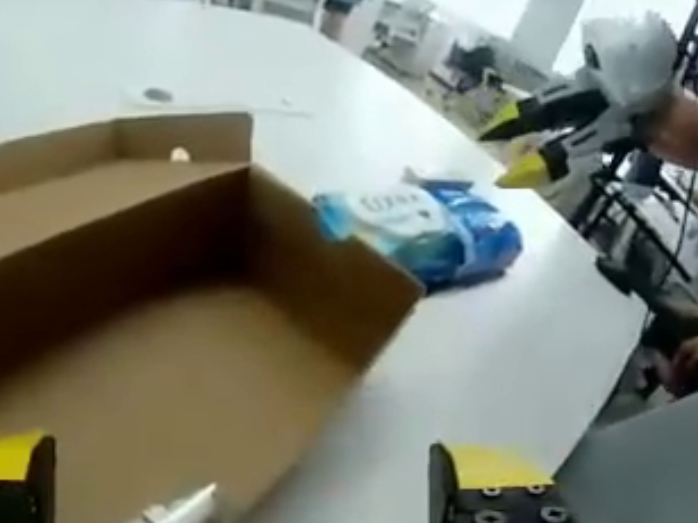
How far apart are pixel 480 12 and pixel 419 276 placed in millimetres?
5459

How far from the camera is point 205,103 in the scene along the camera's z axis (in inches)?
23.24

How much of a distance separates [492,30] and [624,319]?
510.5 cm

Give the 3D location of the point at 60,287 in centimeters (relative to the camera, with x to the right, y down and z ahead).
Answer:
(-15.3, 1.5, 22.4)

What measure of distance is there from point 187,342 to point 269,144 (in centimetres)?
33.9

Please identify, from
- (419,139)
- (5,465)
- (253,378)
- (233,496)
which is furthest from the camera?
(419,139)

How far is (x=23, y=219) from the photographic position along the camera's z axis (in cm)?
22.6

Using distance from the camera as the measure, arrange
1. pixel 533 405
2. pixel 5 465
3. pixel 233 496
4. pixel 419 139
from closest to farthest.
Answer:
pixel 5 465, pixel 233 496, pixel 533 405, pixel 419 139

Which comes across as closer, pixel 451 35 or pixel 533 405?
pixel 533 405

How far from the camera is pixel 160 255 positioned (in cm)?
29.6

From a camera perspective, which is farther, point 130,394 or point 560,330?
point 560,330

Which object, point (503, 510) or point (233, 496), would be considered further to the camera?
point (233, 496)

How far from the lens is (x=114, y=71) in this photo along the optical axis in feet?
1.830

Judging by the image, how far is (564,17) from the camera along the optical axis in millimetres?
4409

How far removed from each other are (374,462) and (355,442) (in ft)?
0.062

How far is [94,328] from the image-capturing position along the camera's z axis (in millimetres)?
269

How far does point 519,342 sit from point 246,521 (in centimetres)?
35.6

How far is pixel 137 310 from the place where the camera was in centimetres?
29.8

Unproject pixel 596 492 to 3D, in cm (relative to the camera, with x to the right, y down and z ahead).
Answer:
(21.3, 18.2, 32.3)

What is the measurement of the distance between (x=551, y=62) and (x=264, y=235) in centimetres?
533.4

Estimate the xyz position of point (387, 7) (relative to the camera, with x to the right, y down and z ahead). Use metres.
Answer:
(0.508, -2.532, 4.423)

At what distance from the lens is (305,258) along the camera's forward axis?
1.116 feet

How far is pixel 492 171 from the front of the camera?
0.906 m
